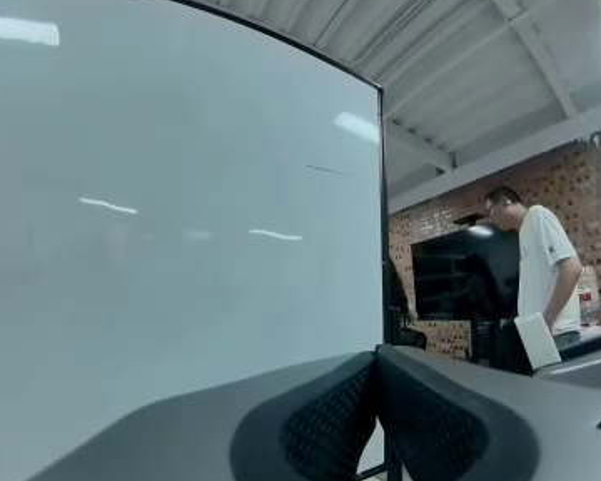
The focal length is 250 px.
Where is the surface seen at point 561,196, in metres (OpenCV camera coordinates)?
(2.025, -0.351, 1.286)

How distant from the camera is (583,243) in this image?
1.114 metres

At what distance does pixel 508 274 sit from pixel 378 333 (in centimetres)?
137.8

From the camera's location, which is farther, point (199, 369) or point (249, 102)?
point (249, 102)

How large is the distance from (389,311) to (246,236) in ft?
0.940

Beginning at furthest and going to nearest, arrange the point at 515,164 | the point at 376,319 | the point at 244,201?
the point at 515,164 > the point at 376,319 > the point at 244,201

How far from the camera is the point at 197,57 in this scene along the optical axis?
385 millimetres

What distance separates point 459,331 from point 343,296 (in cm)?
208.0

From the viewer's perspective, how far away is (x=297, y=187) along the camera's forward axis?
417 millimetres

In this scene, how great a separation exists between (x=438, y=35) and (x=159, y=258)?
1885 millimetres

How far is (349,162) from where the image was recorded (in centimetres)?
46.9

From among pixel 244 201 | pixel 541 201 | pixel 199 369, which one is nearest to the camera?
pixel 199 369

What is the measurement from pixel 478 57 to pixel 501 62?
19.3 centimetres

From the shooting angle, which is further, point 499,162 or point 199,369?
point 499,162

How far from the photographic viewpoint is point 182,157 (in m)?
0.356

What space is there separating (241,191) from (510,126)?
2658mm

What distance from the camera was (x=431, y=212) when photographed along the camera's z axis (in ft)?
8.449

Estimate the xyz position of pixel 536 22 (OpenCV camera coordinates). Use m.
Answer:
(1.344, -1.389, 0.783)

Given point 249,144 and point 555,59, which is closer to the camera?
point 249,144

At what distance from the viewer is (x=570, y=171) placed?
122.0cm

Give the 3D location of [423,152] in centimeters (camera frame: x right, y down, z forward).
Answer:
(119.8, -89.7, 222.8)

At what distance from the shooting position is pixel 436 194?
99.18 inches

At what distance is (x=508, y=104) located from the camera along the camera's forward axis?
1.493 meters
